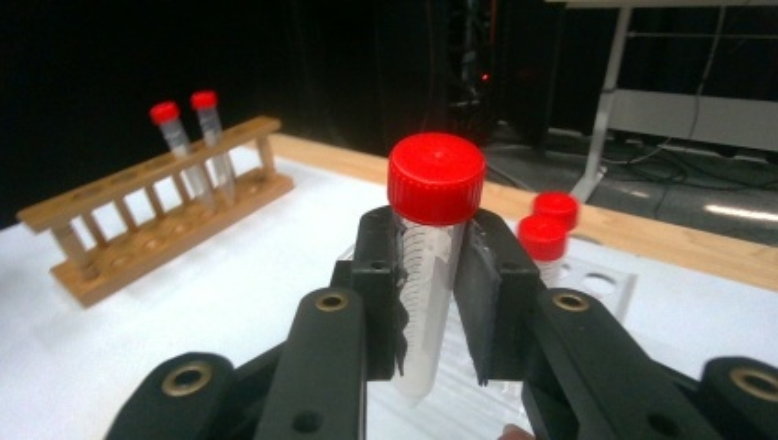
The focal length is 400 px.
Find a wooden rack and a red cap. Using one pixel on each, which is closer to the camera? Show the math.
Wooden rack: at (98, 270), depth ≈ 35.0 cm
Red cap: at (435, 160), depth ≈ 7.4 cm
Compare the depths: 7.4 < 35.0
Closer: red cap
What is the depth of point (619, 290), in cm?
21.0
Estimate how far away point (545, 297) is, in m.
0.07
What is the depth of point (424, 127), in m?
1.61
